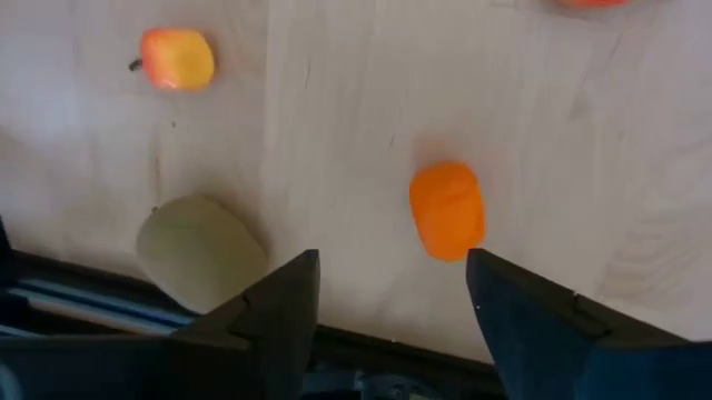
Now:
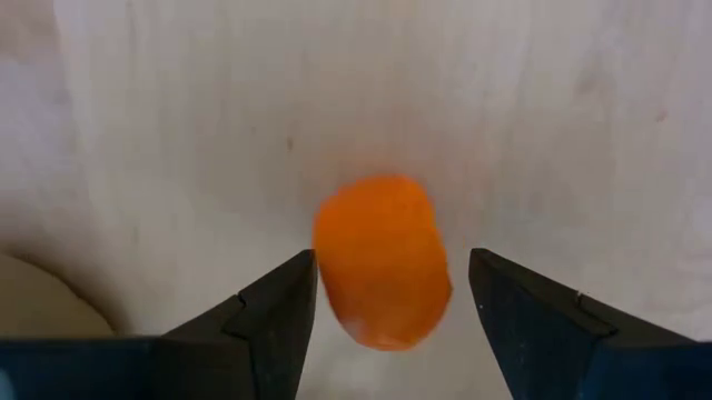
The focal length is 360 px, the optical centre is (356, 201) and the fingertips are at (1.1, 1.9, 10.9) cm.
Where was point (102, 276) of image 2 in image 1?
[262, 219]
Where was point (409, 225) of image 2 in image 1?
[463, 191]
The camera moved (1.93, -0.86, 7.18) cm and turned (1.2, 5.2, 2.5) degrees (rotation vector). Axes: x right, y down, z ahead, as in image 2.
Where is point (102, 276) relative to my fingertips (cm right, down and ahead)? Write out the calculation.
Same point in image 1: (262, 219)
Lens distortion: small
Corrected for the turn = (262, 219) rotated by (-1.2, -5.2, -2.5) degrees = (227, 232)
Disparity in x = 227 - 102 = 125 px
Pixels from centre = 227 - 356 = -129 px
Depth = (focal length * move right - pixels from centre * move ahead) / disparity = (360 * 1.93 - (-129) * 7.18) / 125 = (694.8 - (-926.22)) / 125 = 1621.02 / 125 = 13.0 cm
Right of the camera = (x - centre x) * depth / focal length = (102 - 356) * 13.0 / 360 = -9.2 cm
Down from the camera = (y - centre y) * depth / focal length = (276 - 201) * 13.0 / 360 = 2.7 cm
From the fingertips = (right, down, depth) - fingertips = (-9.2, 2.7, 13.0) - (1.1, 1.9, 10.9) = (-10.3, 0.8, 2.1) cm
Between the fingers? no
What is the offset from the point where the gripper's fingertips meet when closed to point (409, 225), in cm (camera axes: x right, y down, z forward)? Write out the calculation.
Same point in image 1: (463, 191)
Lens distortion: small
Corrected for the turn = (463, 191) rotated by (-1.2, -5.2, -2.5) degrees = (428, 195)
Disparity in y = 195 - 225 = -30 px
Pixels from centre = 195 - 201 = -6 px
Depth = (focal length * move down - pixels from centre * move ahead) / disparity = (360 * (-0.86) - (-6) * 7.18) / (-30) = (-309.6 - (-43.08)) / (-30) = -266.52 / (-30) = 8.9 cm
Right of the camera = (x - centre x) * depth / focal length = (409 - 356) * 8.9 / 360 = 1.3 cm
Down from the camera = (y - centre y) * depth / focal length = (225 - 201) * 8.9 / 360 = 0.6 cm
From the fingertips = (right, down, depth) - fingertips = (1.3, 0.6, 8.9) - (1.1, 1.9, 10.9) = (0.2, -1.3, -2.0) cm
Between the fingers? no
